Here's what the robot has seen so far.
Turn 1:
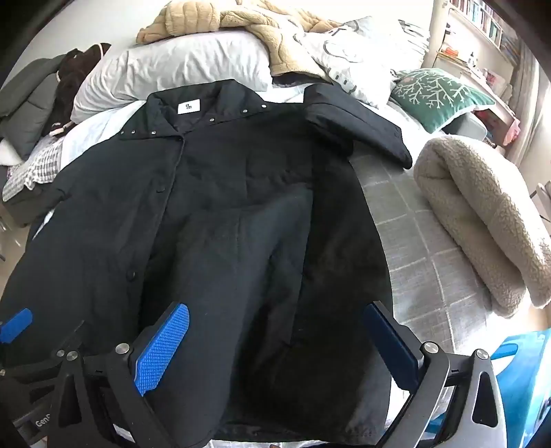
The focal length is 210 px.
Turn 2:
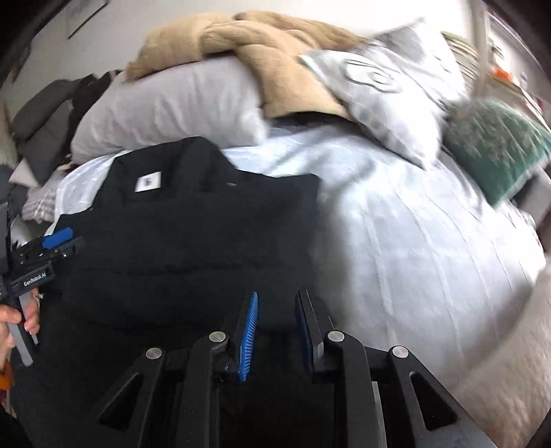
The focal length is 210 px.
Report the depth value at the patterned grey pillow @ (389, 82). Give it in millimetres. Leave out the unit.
338
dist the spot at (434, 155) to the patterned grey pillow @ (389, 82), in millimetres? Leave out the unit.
195
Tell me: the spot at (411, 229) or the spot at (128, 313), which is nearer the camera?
spot at (128, 313)
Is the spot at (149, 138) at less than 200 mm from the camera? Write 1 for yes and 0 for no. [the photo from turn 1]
0
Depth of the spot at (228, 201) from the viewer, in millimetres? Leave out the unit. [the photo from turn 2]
258
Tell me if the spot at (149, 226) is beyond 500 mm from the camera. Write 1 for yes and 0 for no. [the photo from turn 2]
0
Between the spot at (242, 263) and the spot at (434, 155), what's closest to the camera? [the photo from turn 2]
spot at (242, 263)
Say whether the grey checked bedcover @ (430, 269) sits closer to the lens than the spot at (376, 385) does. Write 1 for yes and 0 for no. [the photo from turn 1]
0
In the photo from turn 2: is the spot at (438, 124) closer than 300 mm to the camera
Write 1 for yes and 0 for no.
0
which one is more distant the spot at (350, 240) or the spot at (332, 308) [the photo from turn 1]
spot at (350, 240)
